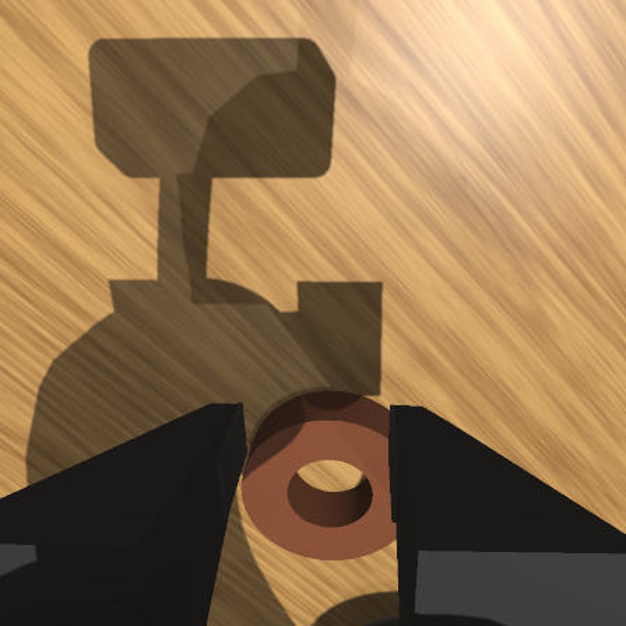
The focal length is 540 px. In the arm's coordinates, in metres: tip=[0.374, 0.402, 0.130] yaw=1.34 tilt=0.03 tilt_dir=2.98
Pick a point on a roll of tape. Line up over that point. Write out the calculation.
Roll of tape: at (308, 506)
Going straight down, the gripper lands at: (337, 288)
Error right in the picture ≈ -0.012 m
Error up in the picture ≈ -0.088 m
Picture right, in the arm's axes = (cos(yaw), sin(yaw)) = (cos(1.34), sin(1.34)) = (0.229, 0.973)
Picture up, in the arm's axes = (-sin(yaw), cos(yaw)) = (-0.973, 0.229)
Move = error right × picture right + error up × picture up = -0.012 × (0.229, 0.973) + (-0.088) × (-0.973, 0.229) = (0.083, -0.032) m
Goal = tip + move = (0.374, 0.402) + (0.083, -0.032) = (0.457, 0.370) m
Length of the move = √(0.083² + (-0.032)²) = 0.089 m
Lined up before the move (within 0.02 m)? 0.089 ≥ 0.02, so no
